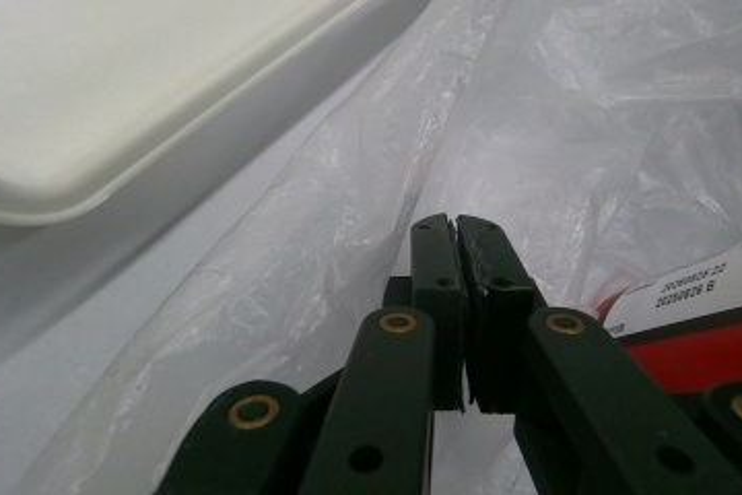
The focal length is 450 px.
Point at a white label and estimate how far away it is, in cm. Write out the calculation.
Pixel: (718, 285)
Endpoints: (689, 266), (704, 313)
Size in the image = √((704 − 689)² + (313 − 266)²) = 49 px
True size ≈ 1.0 cm
Depth = focal length × true size / size in the image = 450 × 1.0 / 49 = 9.2 cm
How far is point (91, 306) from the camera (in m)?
0.10
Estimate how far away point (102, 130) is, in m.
0.11
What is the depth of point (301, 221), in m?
0.12
